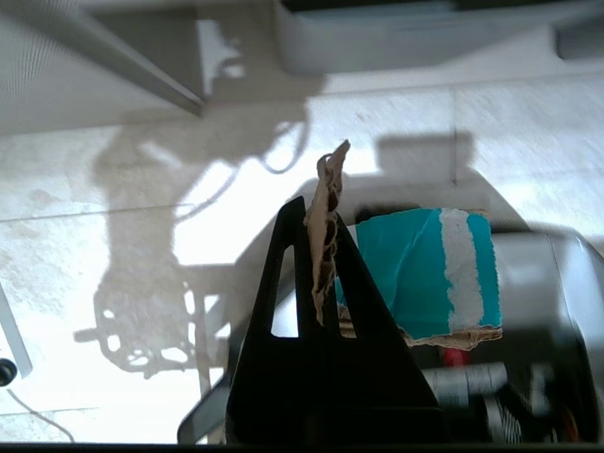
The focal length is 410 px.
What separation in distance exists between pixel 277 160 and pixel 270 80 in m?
0.12

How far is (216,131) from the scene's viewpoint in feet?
2.02

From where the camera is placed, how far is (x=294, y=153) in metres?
0.64

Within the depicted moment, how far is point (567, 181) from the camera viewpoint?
68.7 cm

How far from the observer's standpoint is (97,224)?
2.109 ft

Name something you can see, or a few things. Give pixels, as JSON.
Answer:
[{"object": "torn cardboard scrap", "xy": [426, 277]}]

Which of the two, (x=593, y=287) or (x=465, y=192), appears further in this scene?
(x=465, y=192)

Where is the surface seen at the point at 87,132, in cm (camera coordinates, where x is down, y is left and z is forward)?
(-14.4, 32.8, 60.3)

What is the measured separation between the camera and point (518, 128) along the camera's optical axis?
657mm

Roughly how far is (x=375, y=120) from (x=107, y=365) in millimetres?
636

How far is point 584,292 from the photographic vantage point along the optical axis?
0.45 m

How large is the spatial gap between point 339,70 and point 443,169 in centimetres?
23.2

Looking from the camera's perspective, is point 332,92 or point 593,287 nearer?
point 593,287

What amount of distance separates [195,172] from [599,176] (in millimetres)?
649

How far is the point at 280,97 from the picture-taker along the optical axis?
1.987ft

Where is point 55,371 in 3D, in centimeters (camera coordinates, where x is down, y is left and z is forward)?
(26.9, 45.7, 71.9)

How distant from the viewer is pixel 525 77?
2.111 feet
